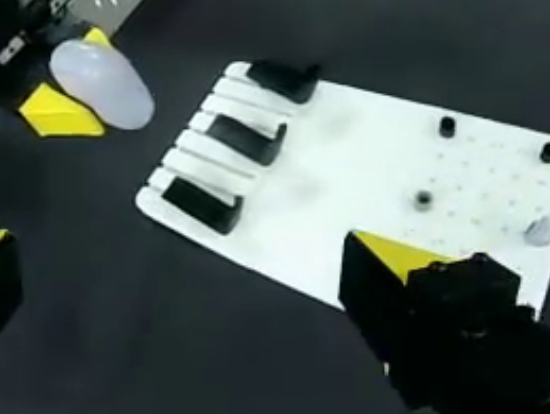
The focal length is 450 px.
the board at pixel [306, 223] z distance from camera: 303 millimeters
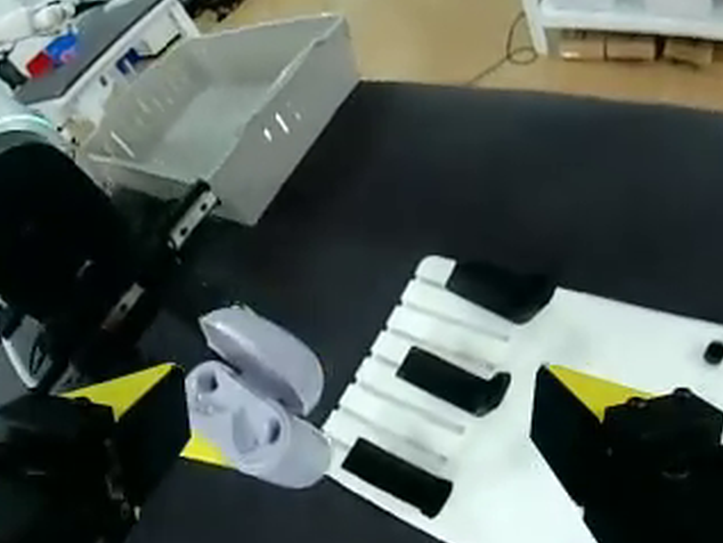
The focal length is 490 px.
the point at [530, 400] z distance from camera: 245 millimeters
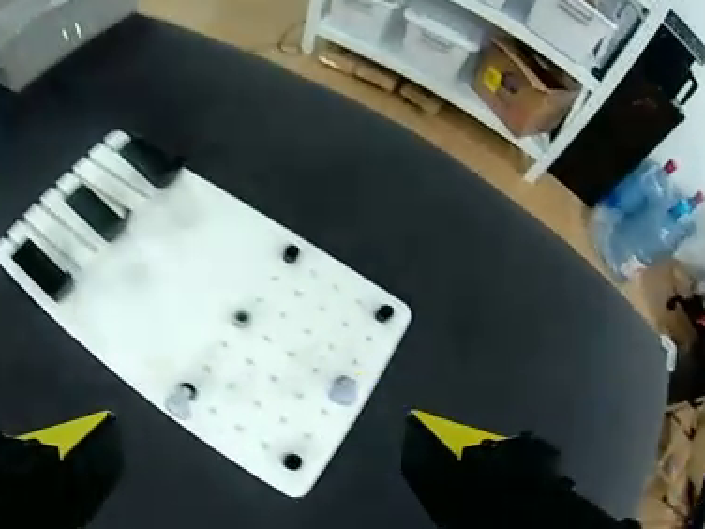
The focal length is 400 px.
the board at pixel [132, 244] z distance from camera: 255 millimeters
